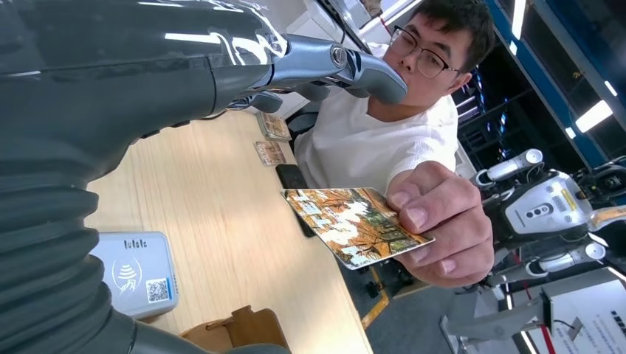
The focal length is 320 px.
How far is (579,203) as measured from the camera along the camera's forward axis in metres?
1.64

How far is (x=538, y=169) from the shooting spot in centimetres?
181.8

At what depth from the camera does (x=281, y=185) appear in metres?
0.64

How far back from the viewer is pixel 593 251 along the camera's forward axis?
1.64m

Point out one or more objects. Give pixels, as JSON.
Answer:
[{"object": "card", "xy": [354, 226]}, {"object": "reader", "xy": [136, 272]}]
